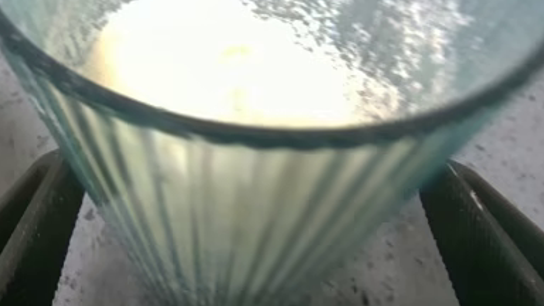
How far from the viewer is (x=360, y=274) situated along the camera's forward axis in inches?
5.62

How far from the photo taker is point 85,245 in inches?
5.34

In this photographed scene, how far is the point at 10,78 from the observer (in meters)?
0.170

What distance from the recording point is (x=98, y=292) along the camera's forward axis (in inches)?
5.05

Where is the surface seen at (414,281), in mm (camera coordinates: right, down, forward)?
(43, 39, 144)

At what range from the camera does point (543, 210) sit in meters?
0.169

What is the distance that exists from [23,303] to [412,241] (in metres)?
0.117

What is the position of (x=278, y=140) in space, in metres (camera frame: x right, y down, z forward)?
(0.000, -0.001, 0.044)

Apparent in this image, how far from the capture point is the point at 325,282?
14.0 cm

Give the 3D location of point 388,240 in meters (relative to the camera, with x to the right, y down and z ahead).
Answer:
(0.037, 0.028, 0.152)

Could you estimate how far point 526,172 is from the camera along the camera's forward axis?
17.8cm

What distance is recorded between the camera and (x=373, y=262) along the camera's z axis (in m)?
0.146

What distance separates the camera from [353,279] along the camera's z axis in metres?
0.142
